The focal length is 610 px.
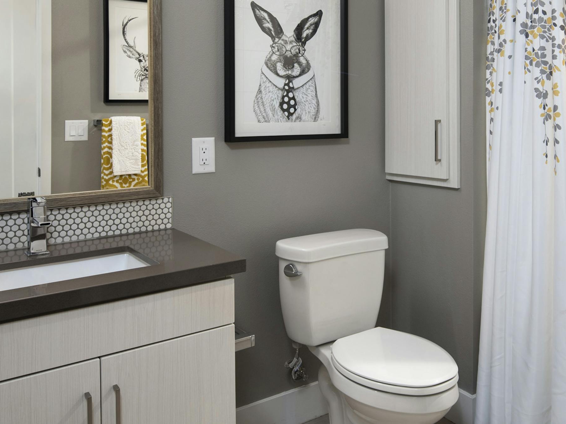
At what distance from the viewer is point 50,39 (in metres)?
1.88

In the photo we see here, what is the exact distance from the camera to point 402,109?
2.38m

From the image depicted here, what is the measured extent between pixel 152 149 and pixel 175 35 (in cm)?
38

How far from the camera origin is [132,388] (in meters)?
1.51

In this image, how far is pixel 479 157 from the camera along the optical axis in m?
2.14

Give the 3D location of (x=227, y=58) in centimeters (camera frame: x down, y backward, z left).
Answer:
(-52, -215, 18)

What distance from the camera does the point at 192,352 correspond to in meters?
1.57

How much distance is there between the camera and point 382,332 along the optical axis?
2.13 m

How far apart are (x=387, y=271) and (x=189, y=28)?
1240 millimetres

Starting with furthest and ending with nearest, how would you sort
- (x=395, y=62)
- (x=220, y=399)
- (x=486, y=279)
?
(x=395, y=62) > (x=486, y=279) > (x=220, y=399)

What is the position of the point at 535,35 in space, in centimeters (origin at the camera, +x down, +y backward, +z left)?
(-57, -185, -80)

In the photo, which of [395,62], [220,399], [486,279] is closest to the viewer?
[220,399]

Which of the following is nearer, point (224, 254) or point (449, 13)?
point (224, 254)

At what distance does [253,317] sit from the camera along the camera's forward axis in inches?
92.4

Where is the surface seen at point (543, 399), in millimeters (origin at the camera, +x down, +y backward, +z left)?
(630, -1940, -869)

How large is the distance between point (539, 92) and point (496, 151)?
248 mm

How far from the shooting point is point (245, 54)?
2.19 meters

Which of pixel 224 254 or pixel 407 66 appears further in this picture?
pixel 407 66

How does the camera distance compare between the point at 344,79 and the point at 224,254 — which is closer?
the point at 224,254

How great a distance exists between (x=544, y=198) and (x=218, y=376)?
3.69 feet

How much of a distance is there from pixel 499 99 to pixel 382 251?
2.24 feet

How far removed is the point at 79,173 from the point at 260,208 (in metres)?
0.63

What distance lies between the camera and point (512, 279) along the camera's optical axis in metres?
1.97
